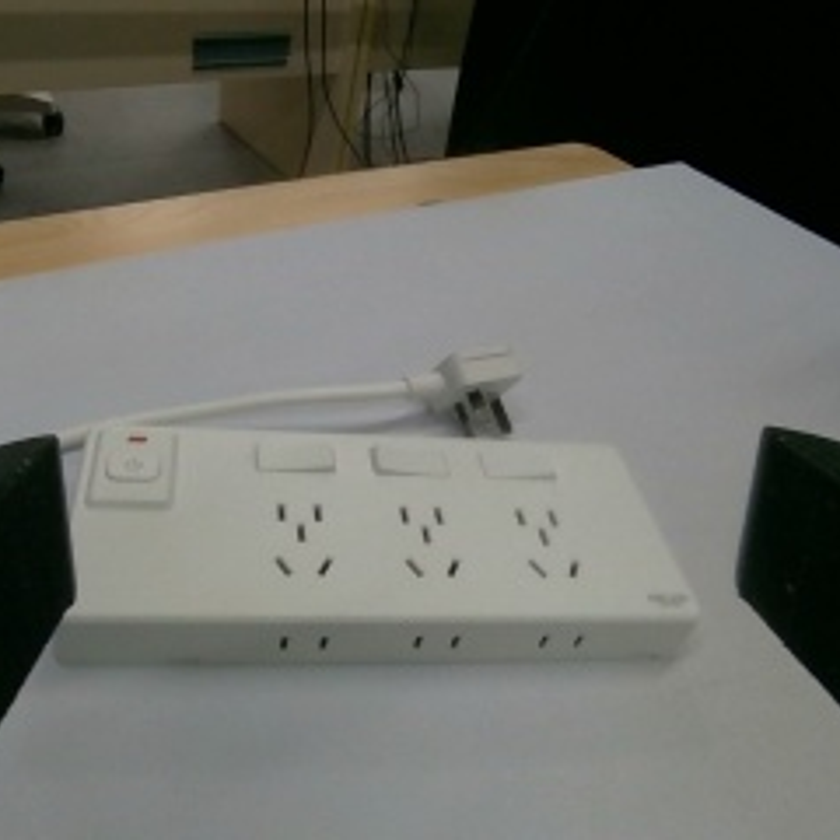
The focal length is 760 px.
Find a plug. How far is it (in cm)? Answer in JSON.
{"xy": [477, 376], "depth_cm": 32.9}
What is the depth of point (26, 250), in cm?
44.8
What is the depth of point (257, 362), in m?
0.37
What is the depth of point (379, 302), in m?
0.42
